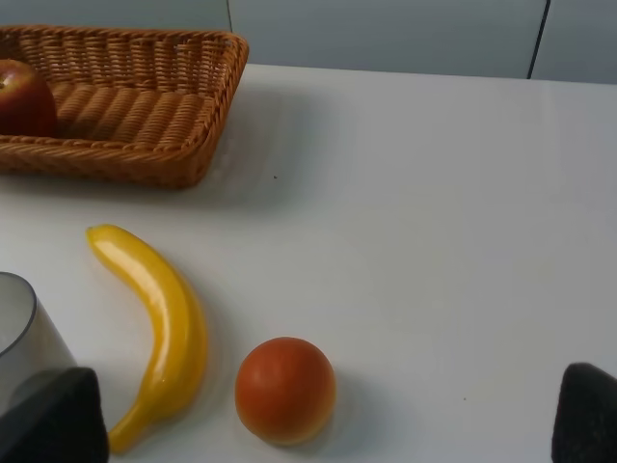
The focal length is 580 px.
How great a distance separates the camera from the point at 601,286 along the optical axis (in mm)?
441

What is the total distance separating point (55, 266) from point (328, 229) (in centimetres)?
22.6

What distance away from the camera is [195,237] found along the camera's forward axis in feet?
1.625

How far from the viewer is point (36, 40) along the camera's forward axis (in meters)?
0.614

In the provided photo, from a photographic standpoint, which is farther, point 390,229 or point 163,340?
point 390,229

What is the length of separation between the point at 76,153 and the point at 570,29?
549mm

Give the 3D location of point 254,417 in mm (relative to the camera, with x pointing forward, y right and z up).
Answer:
(338, -30, -105)

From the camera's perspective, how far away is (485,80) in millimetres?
634

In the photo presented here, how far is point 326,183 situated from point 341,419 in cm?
22.9

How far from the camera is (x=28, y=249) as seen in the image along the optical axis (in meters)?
0.493

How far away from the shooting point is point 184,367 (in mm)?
372

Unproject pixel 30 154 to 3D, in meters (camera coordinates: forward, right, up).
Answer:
(0.495, -0.233, 0.068)

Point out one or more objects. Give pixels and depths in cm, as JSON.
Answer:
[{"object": "grey translucent cup", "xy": [25, 334], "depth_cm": 32.0}, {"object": "orange-pink round fruit", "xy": [284, 389], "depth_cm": 33.3}, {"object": "yellow banana", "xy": [163, 327], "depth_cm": 39.0}]

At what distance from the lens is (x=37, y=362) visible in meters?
0.331

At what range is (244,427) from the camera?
1.240 ft

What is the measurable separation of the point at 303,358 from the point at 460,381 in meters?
0.119

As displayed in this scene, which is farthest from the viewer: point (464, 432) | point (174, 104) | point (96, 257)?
point (174, 104)

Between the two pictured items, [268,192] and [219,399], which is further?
[268,192]
